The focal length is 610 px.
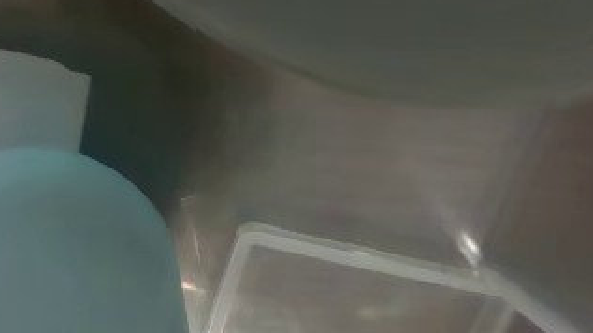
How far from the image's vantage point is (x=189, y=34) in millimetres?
130

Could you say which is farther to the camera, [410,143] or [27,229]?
[410,143]

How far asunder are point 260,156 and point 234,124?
1.0cm

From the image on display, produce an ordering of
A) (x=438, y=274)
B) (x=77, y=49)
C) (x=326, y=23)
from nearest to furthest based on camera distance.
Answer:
(x=326, y=23) → (x=77, y=49) → (x=438, y=274)

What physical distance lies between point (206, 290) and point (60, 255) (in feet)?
0.227

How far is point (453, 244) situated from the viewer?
0.538 ft

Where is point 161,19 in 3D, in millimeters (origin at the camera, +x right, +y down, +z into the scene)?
(-29, -31, 127)

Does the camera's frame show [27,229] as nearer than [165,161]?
Yes

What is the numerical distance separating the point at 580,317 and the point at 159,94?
0.436 ft

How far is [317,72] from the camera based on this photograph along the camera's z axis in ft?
0.235

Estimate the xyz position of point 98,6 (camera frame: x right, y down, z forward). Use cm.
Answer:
(-4.1, -3.3, 12.3)

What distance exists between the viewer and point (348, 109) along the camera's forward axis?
14.4 centimetres

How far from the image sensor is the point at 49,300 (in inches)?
2.94

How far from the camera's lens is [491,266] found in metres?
0.169

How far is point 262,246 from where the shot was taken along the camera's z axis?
152 mm

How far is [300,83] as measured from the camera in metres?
0.139

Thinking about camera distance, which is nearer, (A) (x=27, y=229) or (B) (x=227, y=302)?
(A) (x=27, y=229)

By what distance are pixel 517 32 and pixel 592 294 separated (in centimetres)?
12.0

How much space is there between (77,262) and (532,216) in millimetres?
121

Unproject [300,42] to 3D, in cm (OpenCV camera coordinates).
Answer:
(0.0, -1.5, 7.4)

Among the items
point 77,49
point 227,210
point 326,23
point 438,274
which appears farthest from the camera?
point 438,274

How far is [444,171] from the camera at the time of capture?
156mm
